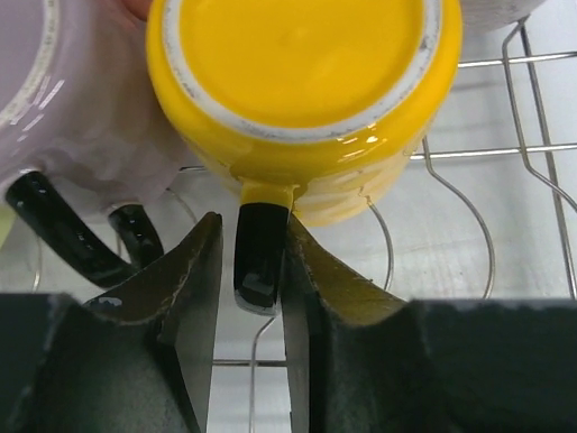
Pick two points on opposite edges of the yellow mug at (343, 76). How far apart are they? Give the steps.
Real span ≈ 7.4 cm
Opposite edges: (186, 138), (461, 31)
Span in the image = √((461 − 186)² + (138 − 31)²) = 295 px
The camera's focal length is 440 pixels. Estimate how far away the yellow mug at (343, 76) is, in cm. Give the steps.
Distance = focal length × real span ÷ span in the image = 440 × 7.4 ÷ 295 = 11.0 cm
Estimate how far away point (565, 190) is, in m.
0.214
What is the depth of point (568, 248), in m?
0.207
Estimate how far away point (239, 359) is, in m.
0.213
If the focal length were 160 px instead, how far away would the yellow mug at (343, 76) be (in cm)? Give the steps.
Distance = focal length × real span ÷ span in the image = 160 × 7.4 ÷ 295 = 4.0 cm
